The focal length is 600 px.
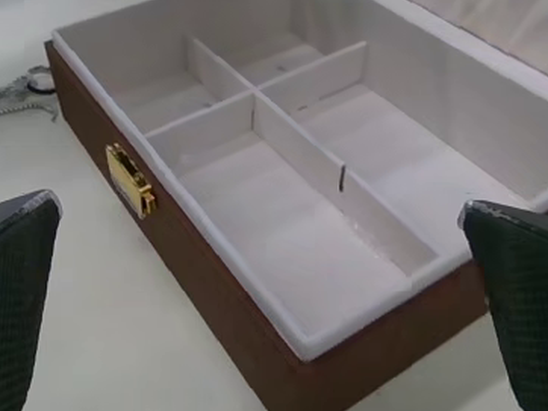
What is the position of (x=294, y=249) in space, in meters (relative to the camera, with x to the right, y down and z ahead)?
(0.008, 0.019, 0.265)

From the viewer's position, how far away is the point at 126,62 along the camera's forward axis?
0.324 m

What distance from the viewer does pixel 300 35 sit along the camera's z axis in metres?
0.378

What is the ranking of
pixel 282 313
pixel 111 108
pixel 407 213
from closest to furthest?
pixel 282 313
pixel 111 108
pixel 407 213

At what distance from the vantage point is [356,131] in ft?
1.043

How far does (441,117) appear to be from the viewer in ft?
1.017

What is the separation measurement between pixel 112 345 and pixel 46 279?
0.152 meters

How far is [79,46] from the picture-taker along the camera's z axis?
304 mm

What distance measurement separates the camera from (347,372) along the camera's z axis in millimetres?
199

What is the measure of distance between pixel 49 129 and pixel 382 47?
19.3 cm

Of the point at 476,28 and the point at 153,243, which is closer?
the point at 153,243

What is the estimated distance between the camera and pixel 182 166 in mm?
294

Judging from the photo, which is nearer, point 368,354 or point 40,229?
point 40,229

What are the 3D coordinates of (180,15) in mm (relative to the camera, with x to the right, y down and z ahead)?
(-54, -108, 330)

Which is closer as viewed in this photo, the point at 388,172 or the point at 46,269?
the point at 46,269

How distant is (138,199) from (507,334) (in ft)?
0.548

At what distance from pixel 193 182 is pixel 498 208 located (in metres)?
0.206

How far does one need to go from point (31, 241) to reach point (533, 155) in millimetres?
246

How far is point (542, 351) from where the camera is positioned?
0.085 m

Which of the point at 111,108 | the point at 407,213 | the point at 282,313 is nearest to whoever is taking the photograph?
the point at 282,313

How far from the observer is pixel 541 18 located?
276mm

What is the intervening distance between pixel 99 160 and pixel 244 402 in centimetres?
14.2

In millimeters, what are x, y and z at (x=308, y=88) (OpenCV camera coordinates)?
(18, -64, 323)
